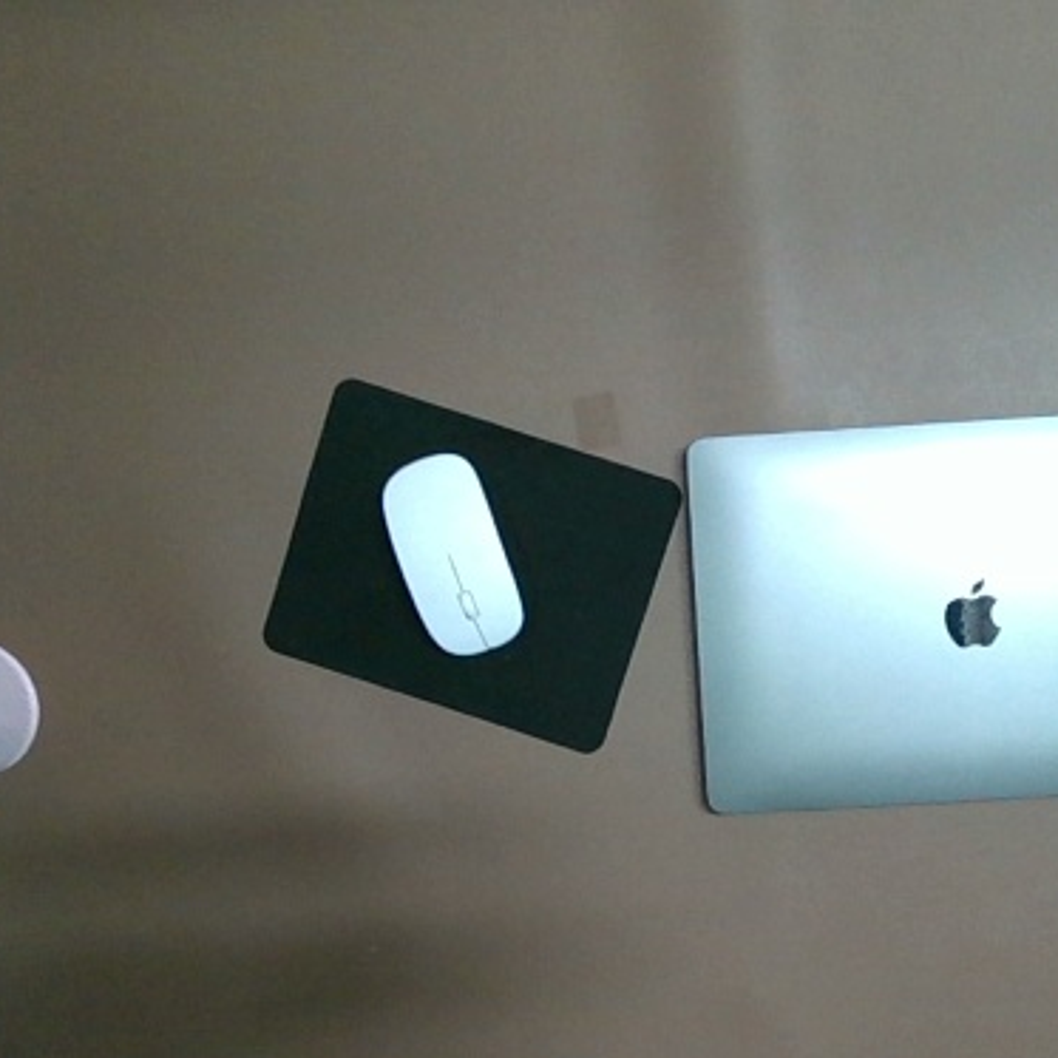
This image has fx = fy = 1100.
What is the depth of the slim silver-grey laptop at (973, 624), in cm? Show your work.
Real size ≈ 20.8 cm
Endpoints: (962, 423), (983, 797)
Size in the image = √((983 − 962)² + (797 − 423)²) = 375 px
Distance = focal length × real size ÷ size in the image = 1100 × 20.8 ÷ 375 = 61.0 cm
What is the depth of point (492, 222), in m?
0.61
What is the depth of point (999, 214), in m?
0.60
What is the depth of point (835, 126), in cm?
59.5
